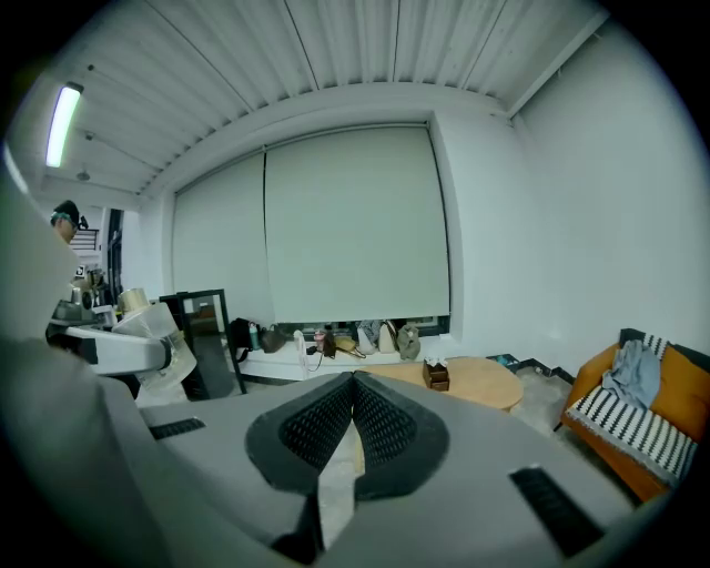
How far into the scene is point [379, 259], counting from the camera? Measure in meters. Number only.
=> 1.41
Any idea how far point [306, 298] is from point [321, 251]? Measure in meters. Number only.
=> 0.46
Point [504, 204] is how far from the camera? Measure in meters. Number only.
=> 1.03
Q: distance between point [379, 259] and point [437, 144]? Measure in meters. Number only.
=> 1.19
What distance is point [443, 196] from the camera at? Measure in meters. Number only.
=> 1.28
